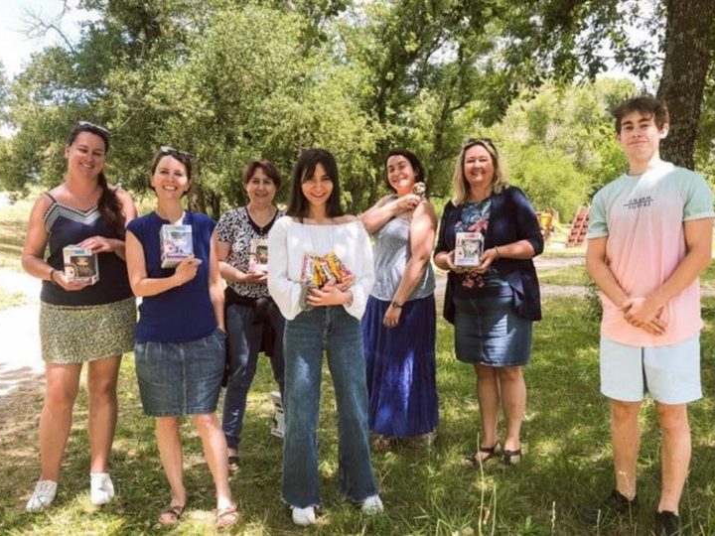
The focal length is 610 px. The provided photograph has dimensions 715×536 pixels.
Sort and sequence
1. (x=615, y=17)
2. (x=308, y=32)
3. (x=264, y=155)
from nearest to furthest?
(x=308, y=32), (x=615, y=17), (x=264, y=155)

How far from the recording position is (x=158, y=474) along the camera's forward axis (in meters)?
3.97

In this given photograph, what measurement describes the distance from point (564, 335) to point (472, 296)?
442 cm

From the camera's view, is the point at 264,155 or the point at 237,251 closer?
the point at 237,251

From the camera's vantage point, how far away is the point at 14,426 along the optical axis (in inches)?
203

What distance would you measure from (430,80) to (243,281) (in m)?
23.0

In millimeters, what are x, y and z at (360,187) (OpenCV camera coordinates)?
(153, -3471, 26032)

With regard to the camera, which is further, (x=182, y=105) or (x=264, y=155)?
(x=264, y=155)

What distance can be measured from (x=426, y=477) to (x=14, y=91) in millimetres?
21632

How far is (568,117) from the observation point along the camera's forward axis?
48628 millimetres

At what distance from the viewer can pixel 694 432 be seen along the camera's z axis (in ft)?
14.2

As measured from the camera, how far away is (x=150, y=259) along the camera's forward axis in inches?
126

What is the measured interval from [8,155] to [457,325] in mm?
21360

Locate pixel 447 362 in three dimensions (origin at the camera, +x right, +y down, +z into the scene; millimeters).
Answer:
(992, 1046, 6681)

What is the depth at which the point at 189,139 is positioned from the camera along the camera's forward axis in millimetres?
17025

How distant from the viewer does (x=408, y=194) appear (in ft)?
13.3

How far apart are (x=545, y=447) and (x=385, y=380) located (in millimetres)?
1236

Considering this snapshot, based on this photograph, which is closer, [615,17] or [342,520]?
[342,520]

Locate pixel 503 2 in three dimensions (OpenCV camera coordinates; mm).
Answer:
(1822, -3303, 7521)

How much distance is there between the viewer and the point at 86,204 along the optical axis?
3.53 m

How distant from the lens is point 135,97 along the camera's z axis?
16.6 meters

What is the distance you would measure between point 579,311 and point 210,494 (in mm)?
7325

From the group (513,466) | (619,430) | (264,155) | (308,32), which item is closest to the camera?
(619,430)
